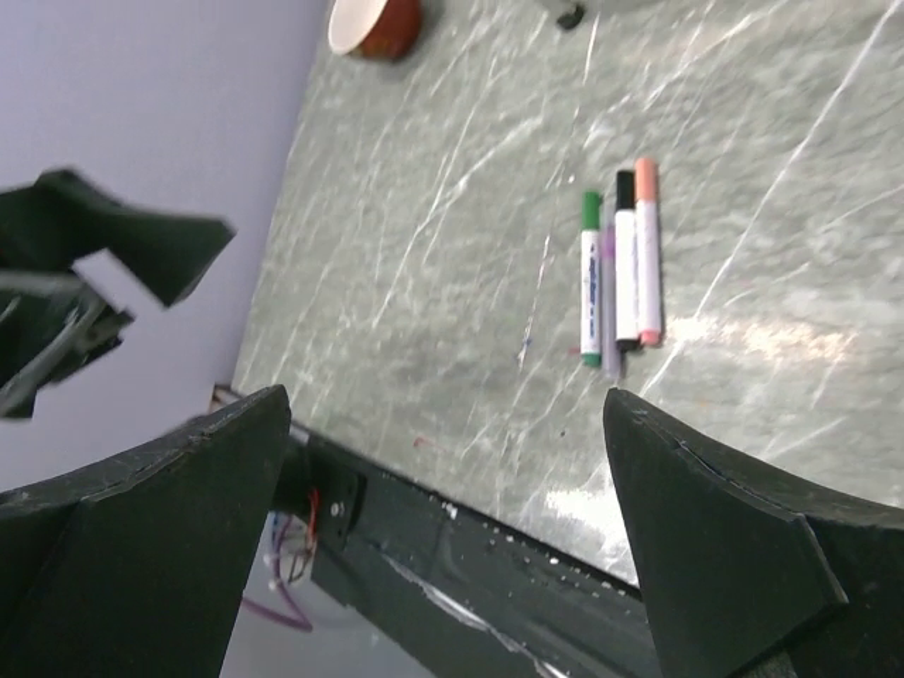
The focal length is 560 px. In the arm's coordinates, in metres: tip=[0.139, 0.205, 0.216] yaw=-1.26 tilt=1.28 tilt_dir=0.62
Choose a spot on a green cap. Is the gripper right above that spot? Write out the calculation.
Green cap: at (591, 198)
Spot straight below the gripper: (740, 448)
Gap right in the picture ≈ -0.076 m
Gap up in the picture ≈ 0.176 m
Picture right, in the arm's axes = (cos(yaw), sin(yaw)) = (cos(-1.26), sin(-1.26)) = (0.306, -0.952)
Picture up, in the arm's axes = (-sin(yaw), cos(yaw)) = (0.952, 0.306)
Move = gap right × picture right + gap up × picture up = -0.076 × (0.306, -0.952) + 0.176 × (0.952, 0.306) = (0.144, 0.126) m
Goal = tip + move = (0.139, 0.205) + (0.144, 0.126) = (0.283, 0.331) m
Distance to move = √(0.144² + 0.126²) = 0.191 m
Lined up (within 0.02 m)? 0.191 ≥ 0.02, so no
